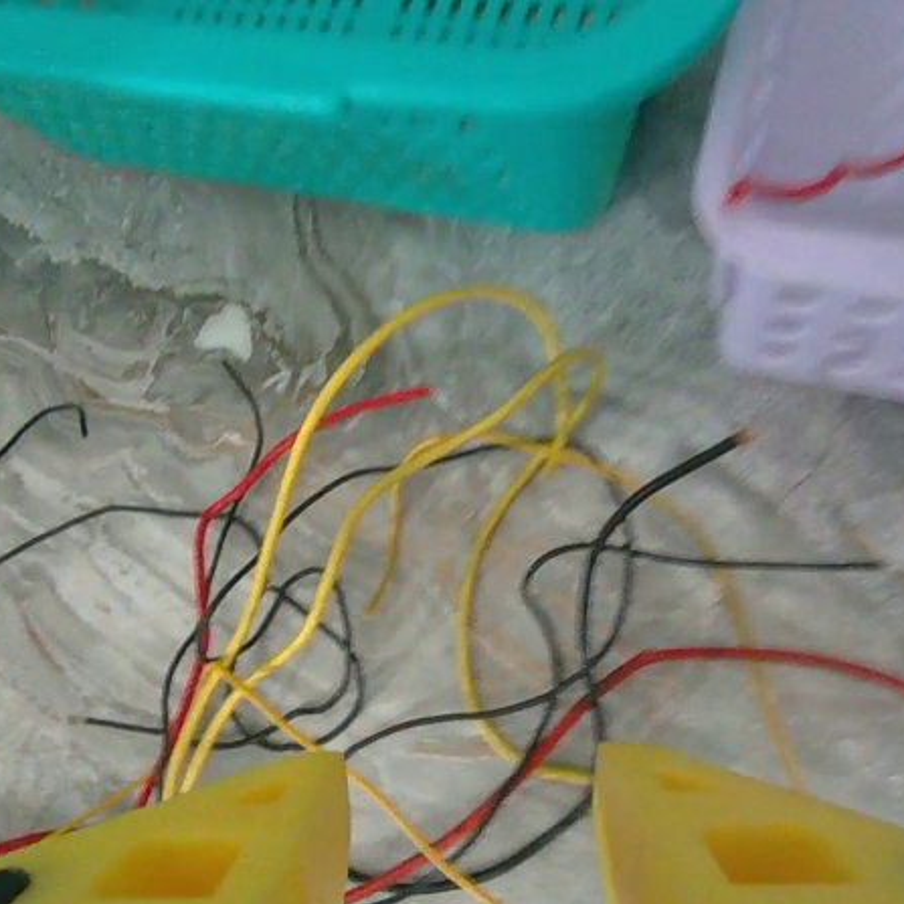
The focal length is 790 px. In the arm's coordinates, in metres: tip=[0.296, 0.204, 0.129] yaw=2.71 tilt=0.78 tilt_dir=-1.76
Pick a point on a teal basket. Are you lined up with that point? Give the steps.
Teal basket: at (468, 110)
Where the gripper would land if it went straight down: (577, 758)
Offset right in the picture ≈ 0.000 m
Offset up in the picture ≈ 0.106 m
Picture right, in the arm's axes = (cos(yaw), sin(yaw)) = (cos(2.71), sin(2.71)) = (-0.908, 0.418)
Picture up, in the arm's axes = (-sin(yaw), cos(yaw)) = (-0.418, -0.908)
Move = offset right * picture right + offset up * picture up = 0.000 * (-0.908, 0.418) + 0.106 * (-0.418, -0.908) = (-0.044, -0.096) m
New position = tip + move = (0.296, 0.204) + (-0.044, -0.096) = (0.252, 0.108) m
Length of the move = sqrt((-0.044)^2 + (-0.096)^2) = 0.106 m
Lined up (within 0.02 m)? 0.106 >= 0.02, so no
